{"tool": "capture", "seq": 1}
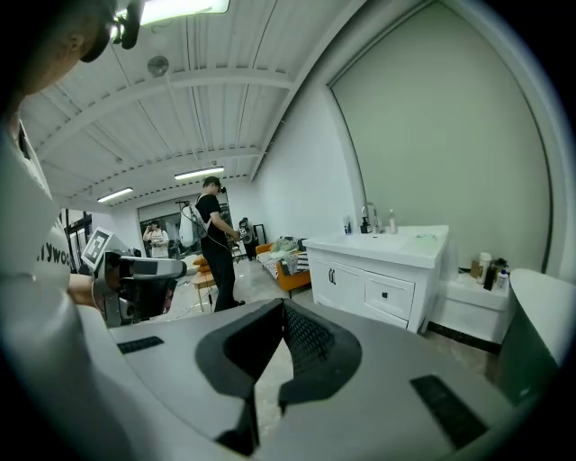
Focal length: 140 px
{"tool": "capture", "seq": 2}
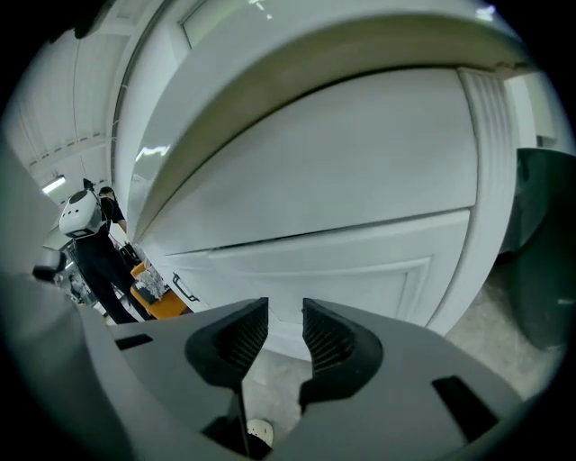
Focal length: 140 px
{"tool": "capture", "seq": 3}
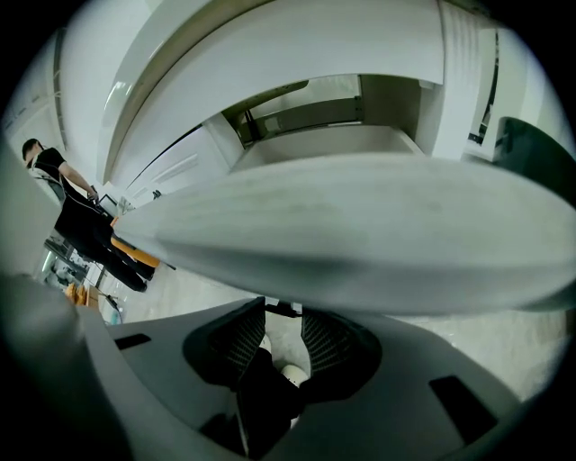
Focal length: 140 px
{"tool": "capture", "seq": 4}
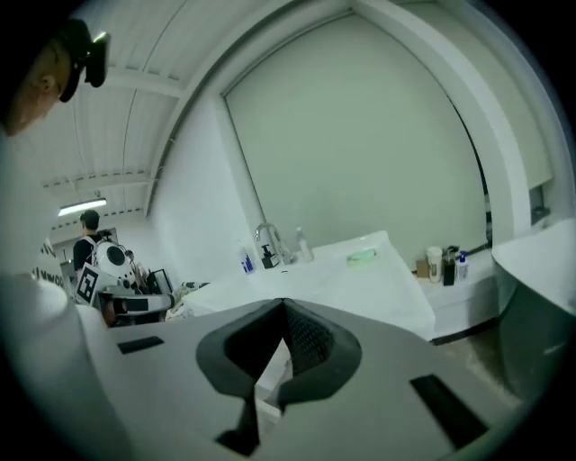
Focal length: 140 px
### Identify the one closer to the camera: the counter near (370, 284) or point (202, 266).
The counter near (370, 284)

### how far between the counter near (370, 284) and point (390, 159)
0.74 m

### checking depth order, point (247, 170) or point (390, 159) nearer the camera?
Point (390, 159)

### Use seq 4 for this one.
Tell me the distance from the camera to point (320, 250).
0.69 m

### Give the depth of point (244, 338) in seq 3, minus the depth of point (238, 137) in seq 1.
-2.38 m

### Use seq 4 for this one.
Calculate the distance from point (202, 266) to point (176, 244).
0.85 m

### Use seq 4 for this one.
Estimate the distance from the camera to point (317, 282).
0.45 m

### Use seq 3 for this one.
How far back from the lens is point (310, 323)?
0.09 m

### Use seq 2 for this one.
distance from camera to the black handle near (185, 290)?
0.40 m

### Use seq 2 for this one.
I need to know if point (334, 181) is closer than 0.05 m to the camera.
No

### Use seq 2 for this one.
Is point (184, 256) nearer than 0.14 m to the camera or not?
No

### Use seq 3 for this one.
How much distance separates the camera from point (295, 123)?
0.45 m

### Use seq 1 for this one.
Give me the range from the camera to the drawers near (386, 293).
0.60 m

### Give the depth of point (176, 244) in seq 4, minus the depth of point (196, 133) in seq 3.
1.72 m

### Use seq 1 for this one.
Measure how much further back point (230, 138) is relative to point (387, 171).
1.41 m

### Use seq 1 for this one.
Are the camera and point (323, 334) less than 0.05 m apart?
No

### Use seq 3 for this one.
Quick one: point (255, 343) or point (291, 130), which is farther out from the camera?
Point (291, 130)

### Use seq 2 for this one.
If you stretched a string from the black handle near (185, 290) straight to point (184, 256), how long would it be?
0.29 m

